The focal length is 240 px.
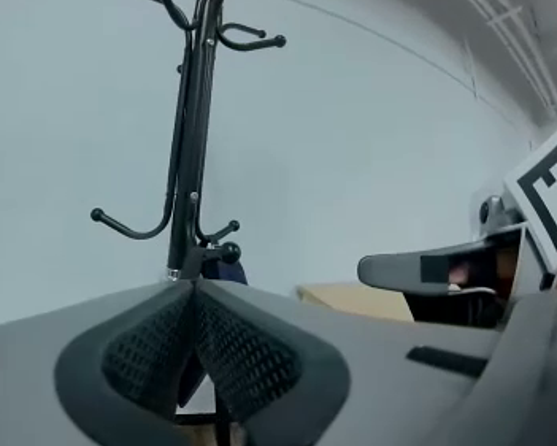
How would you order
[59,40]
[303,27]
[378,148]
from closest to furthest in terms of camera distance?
1. [59,40]
2. [303,27]
3. [378,148]

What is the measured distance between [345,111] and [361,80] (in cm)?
26.9

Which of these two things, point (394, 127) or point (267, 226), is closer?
point (267, 226)

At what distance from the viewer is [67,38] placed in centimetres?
54.9

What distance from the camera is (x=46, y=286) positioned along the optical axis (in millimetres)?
684

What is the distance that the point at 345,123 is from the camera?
1257mm

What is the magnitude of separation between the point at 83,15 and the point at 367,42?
5.448ft

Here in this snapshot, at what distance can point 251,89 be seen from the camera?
3.247 ft

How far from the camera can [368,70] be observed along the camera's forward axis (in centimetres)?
132.8

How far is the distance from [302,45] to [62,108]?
1230 mm

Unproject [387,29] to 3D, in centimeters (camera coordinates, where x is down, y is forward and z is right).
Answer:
(-129.0, 141.7, 89.8)

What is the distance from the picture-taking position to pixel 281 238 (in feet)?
3.745

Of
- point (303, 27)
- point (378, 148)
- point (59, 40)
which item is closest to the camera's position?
point (59, 40)

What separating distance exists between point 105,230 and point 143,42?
84.6 cm

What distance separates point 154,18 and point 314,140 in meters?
0.978

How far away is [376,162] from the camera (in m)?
1.388

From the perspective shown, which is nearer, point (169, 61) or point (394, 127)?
point (169, 61)

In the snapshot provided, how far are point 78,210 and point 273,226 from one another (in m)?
0.831

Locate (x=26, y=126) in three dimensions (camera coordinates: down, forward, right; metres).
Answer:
(-0.339, 0.542, -0.970)

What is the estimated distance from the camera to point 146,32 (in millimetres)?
720

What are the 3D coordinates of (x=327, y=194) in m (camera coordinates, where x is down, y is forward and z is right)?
(-0.136, 1.237, 0.245)

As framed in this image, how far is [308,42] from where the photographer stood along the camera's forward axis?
111.2cm

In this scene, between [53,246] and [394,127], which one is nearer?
[53,246]
